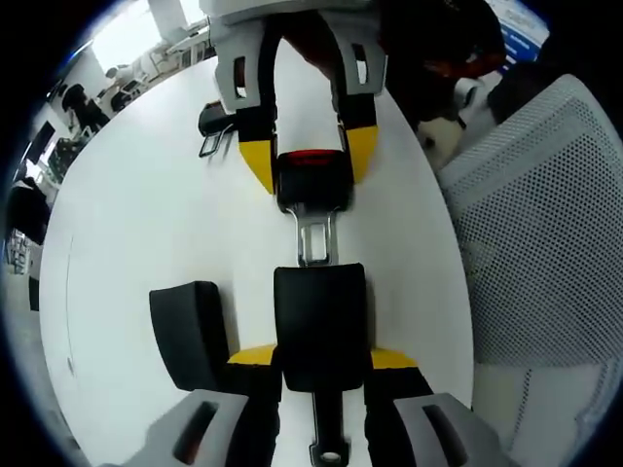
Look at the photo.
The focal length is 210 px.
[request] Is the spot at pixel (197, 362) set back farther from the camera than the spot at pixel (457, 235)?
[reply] no
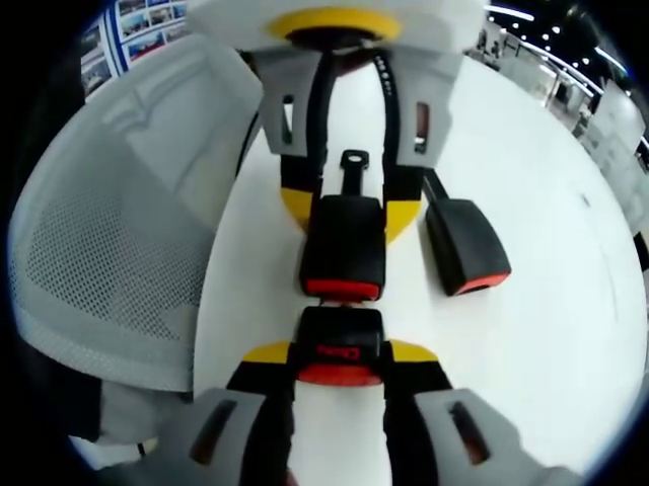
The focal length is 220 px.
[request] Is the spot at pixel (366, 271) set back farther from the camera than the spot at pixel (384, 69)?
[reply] yes
